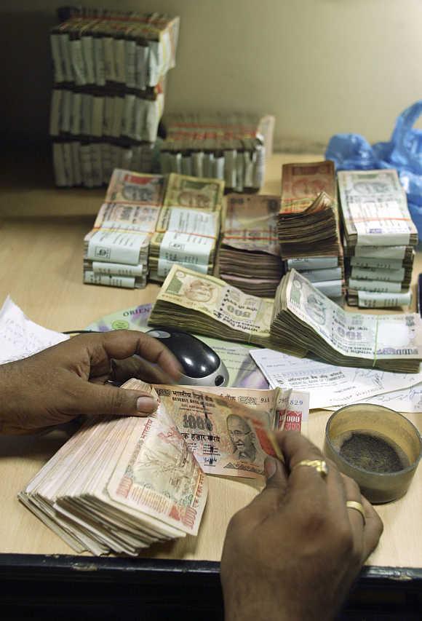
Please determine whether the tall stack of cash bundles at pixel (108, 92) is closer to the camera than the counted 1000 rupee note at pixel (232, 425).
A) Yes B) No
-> B)
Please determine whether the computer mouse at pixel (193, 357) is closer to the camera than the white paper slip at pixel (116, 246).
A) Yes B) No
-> A)
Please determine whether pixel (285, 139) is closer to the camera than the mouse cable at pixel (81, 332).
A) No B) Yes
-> A)
